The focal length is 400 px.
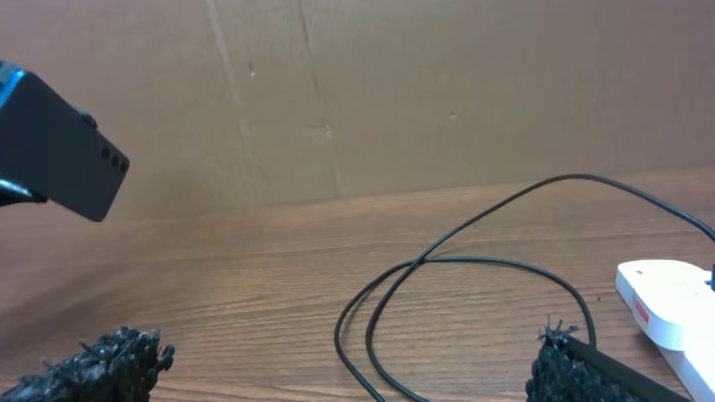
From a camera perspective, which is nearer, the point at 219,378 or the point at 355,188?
the point at 219,378

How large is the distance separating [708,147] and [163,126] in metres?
0.82

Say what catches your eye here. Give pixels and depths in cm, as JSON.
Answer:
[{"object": "brown cardboard wall", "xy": [452, 88], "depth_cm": 56.6}]

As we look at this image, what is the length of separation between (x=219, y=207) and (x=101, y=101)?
0.27 m

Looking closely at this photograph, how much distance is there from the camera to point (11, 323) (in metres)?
0.50

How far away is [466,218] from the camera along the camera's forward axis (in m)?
0.53

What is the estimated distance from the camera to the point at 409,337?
356mm

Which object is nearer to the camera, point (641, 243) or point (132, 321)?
point (641, 243)

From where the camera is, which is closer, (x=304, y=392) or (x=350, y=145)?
(x=304, y=392)

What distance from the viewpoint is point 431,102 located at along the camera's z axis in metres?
0.58

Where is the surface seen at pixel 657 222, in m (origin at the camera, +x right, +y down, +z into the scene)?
(0.336, 0.024, 0.443)

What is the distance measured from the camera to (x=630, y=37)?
0.50 meters

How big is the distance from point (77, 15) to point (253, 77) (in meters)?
0.30

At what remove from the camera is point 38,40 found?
64.8 cm

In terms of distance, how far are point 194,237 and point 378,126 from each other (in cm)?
34.4

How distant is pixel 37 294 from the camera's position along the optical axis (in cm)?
55.8

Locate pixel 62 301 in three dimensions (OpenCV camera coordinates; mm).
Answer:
(-405, 138, 526)

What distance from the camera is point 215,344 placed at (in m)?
0.39
